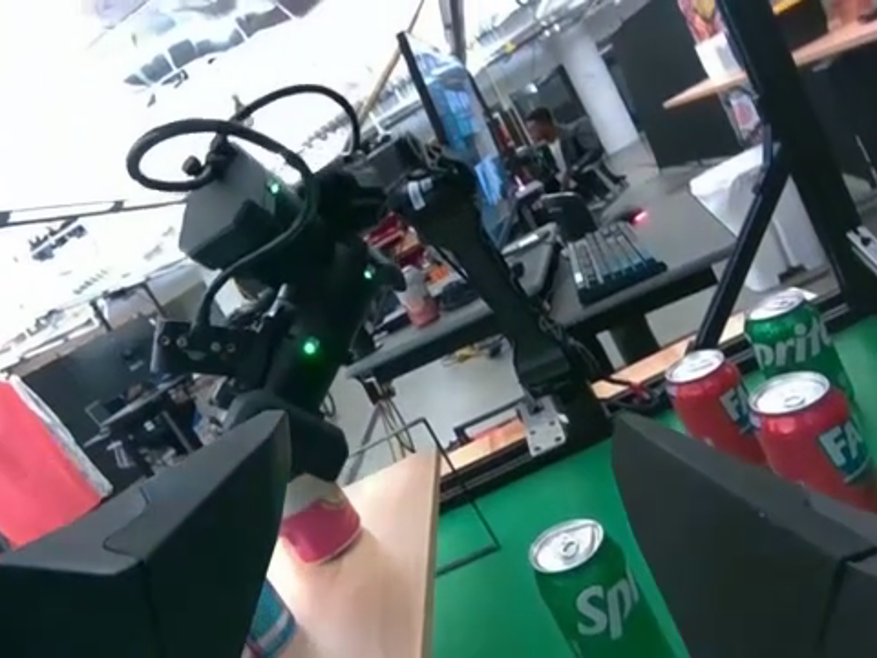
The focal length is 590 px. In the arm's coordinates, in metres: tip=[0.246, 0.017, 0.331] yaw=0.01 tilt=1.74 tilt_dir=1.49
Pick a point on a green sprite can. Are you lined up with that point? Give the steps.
Green sprite can: at (594, 600)
Where the gripper would land if it went straight down: below the image
Error right in the image ≈ 0.004 m
Error up in the image ≈ 0.254 m
Image right, in the arm's axes = (cos(yaw), sin(yaw)) = (cos(0.01), sin(0.01)) = (1.000, 0.010)
Image up, in the arm's axes = (-sin(yaw), cos(yaw)) = (-0.010, 1.000)
Move = error right × image right + error up × image up = 0.004 × (1.000, 0.010) + 0.254 × (-0.010, 1.000) = (0.001, 0.254) m
Target = tip + move = (0.246, 0.017) + (0.001, 0.254) = (0.247, 0.271) m
Length of the move = √(0.001² + 0.254²) = 0.254 m
Lined up (within 0.02 m)? 0.254 ≥ 0.02, so no
